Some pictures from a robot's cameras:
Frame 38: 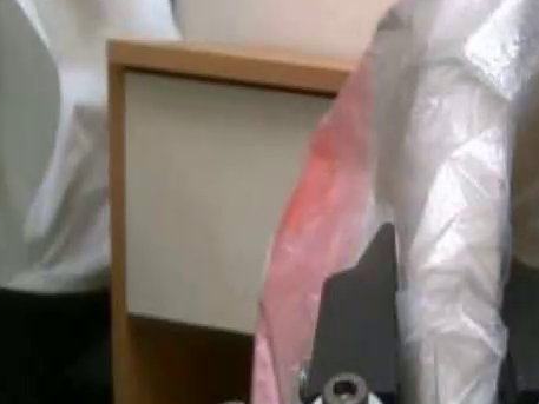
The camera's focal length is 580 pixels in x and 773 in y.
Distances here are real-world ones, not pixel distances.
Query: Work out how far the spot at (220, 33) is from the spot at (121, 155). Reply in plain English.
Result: ~13.6 inches
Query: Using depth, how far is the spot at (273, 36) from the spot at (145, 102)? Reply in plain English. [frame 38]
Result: ~13.4 inches
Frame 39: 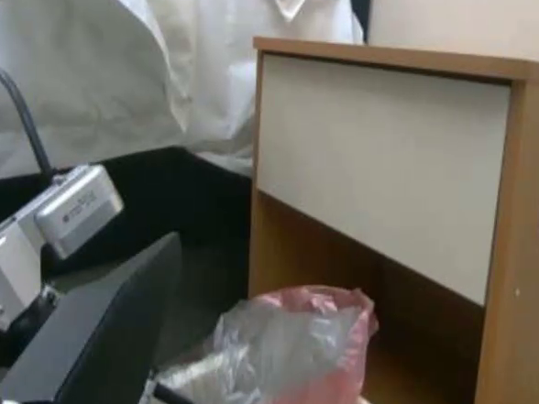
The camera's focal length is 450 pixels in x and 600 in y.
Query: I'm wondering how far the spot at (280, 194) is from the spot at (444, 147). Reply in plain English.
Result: Estimated: 10.5 inches.
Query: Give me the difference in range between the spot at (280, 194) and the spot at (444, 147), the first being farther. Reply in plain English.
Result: Close to 8.7 inches.
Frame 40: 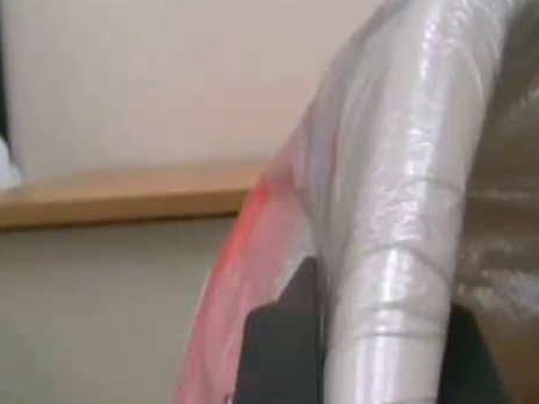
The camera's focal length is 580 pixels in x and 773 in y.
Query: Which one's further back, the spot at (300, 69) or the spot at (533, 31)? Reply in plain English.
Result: I'd go with the spot at (300, 69).
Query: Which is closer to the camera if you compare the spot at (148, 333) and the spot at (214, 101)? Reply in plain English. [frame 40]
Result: The spot at (148, 333) sits closer.
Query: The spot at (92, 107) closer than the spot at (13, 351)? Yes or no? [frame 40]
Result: No.
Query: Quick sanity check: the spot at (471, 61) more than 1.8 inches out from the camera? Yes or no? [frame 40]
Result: Yes.
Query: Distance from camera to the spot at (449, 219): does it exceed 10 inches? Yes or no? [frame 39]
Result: Yes.
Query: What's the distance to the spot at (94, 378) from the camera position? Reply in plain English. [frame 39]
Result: 3.4 inches or so.
